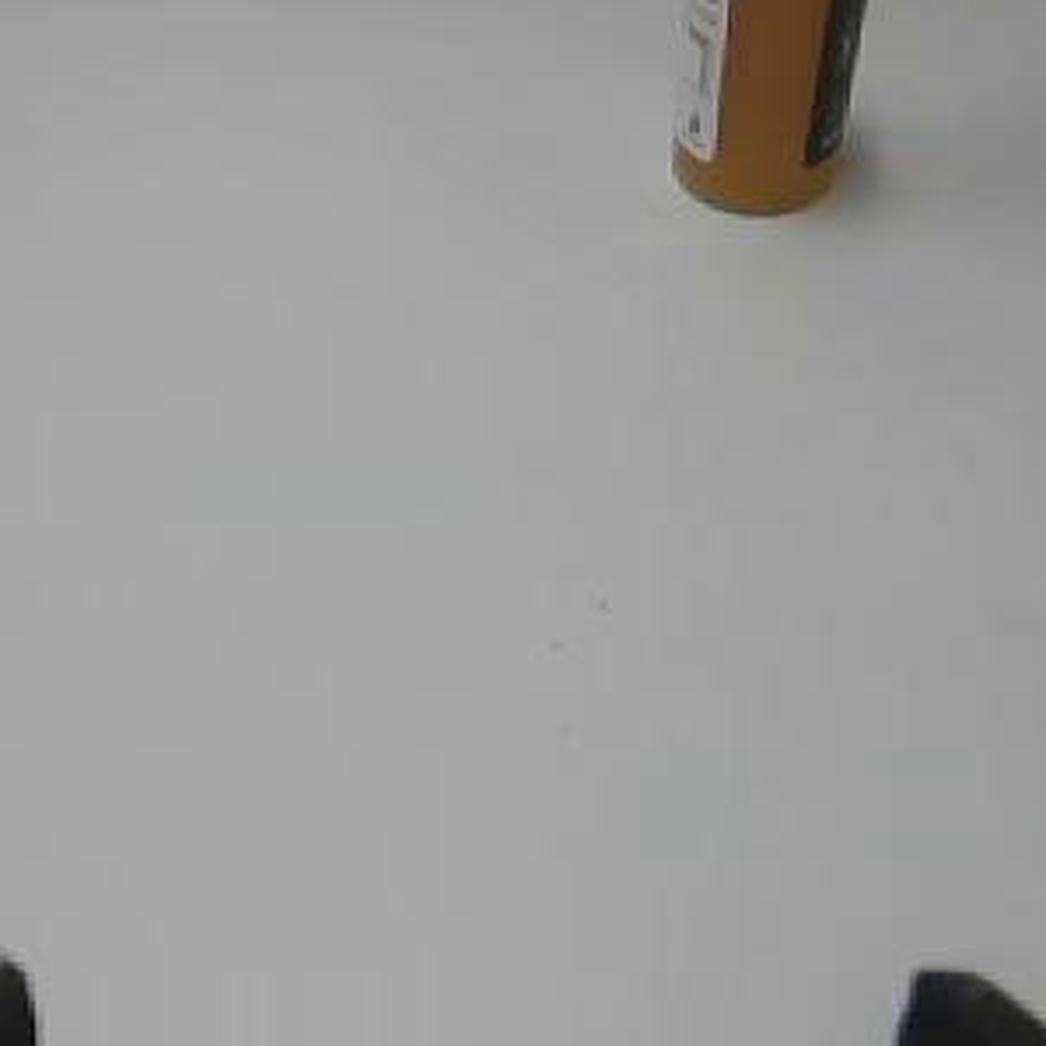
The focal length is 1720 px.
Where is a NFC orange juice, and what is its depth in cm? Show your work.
Location: (781, 26)
Opposite edges: (686, 27), (857, 37)
Span in pixels = √((857 − 686)² + (37 − 27)²) = 171 px
True span ≈ 4.8 cm
Depth = focal length × true span ÷ span in pixels = 1720 × 4.8 ÷ 171 = 48.3 cm
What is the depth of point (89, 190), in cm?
54.8
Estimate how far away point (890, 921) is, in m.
0.364
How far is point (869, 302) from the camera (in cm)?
50.1
